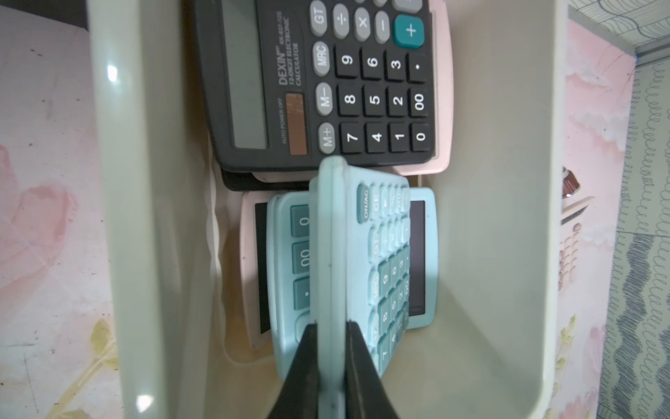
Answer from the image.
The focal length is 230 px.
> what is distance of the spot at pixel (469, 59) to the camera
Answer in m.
about 0.172 m
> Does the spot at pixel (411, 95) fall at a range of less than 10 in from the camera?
yes
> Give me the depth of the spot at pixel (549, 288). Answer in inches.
about 5.5 in
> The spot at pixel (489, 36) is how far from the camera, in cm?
about 15.9 cm
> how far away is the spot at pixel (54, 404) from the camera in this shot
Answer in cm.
about 17.7 cm
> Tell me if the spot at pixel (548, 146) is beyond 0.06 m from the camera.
yes
